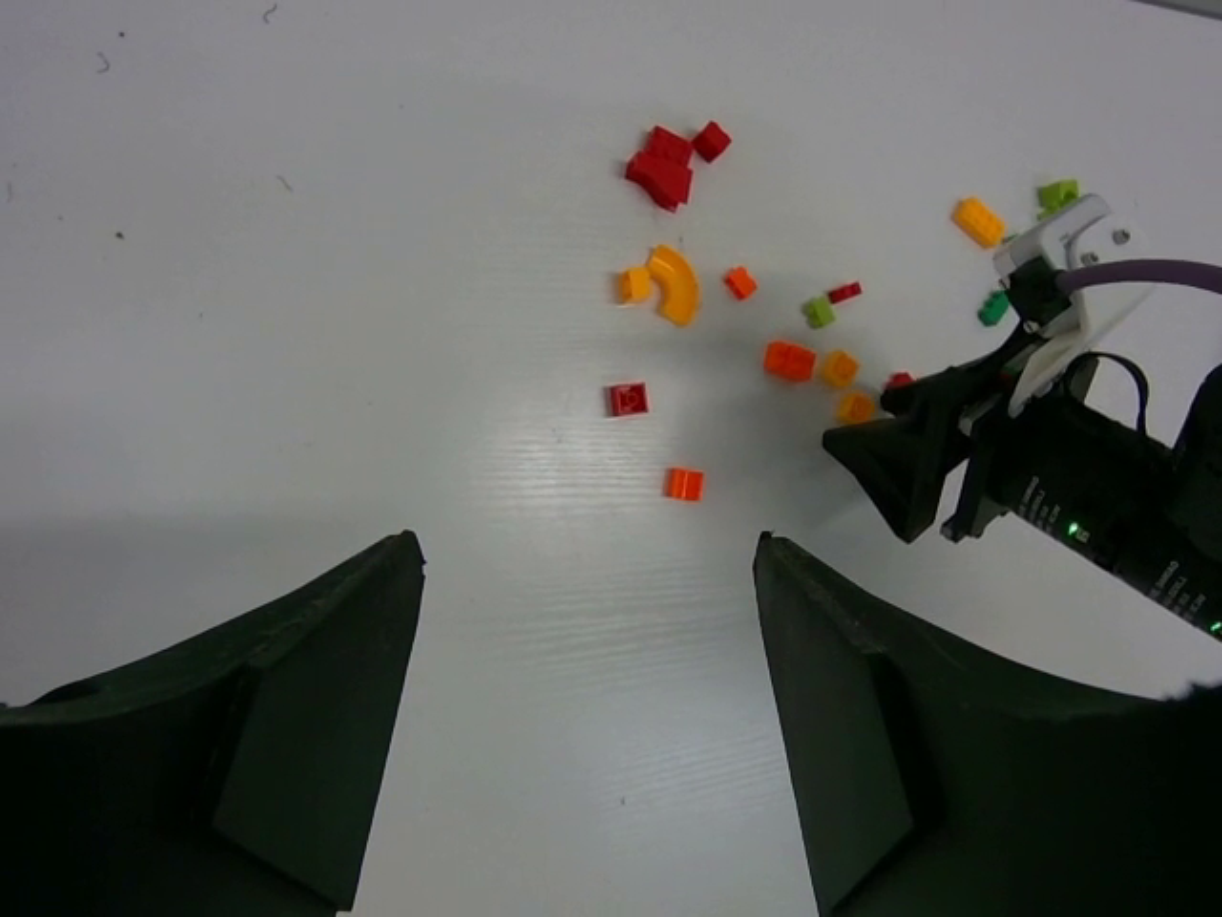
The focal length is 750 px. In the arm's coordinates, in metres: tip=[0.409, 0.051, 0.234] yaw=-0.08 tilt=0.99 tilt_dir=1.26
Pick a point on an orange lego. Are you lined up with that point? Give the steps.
Orange lego: at (787, 362)
Where the gripper would land, going straight down: (455, 535)
Error right in the picture ≈ 0.179 m
Error up in the picture ≈ 0.092 m
Picture right, in the arm's axes = (cos(yaw), sin(yaw)) = (cos(-0.08), sin(-0.08)) = (0.997, -0.080)
Picture up, in the arm's axes = (-sin(yaw), cos(yaw)) = (0.080, 0.997)
Move = error right * picture right + error up * picture up = 0.179 * (0.997, -0.080) + 0.092 * (0.080, 0.997) = (0.186, 0.077) m
Target = tip + move = (0.409, 0.051) + (0.186, 0.077) = (0.595, 0.128) m
Distance to move = sqrt(0.186^2 + 0.077^2) = 0.201 m
Lined up (within 0.02 m)? 0.201 >= 0.02, so no
